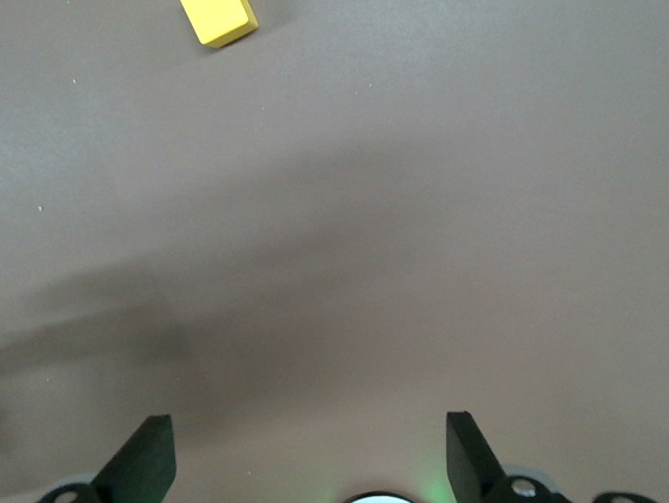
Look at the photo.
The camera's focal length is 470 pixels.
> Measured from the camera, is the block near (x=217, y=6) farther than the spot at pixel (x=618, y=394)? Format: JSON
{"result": false}
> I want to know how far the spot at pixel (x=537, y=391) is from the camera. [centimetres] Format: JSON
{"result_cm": 58.4}
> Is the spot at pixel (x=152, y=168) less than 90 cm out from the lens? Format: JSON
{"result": true}
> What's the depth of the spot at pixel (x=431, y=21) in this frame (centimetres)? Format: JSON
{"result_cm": 44.9}
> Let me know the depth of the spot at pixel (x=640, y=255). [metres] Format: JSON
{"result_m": 0.515}
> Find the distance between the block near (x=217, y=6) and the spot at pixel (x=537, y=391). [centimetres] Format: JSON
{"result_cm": 56.5}
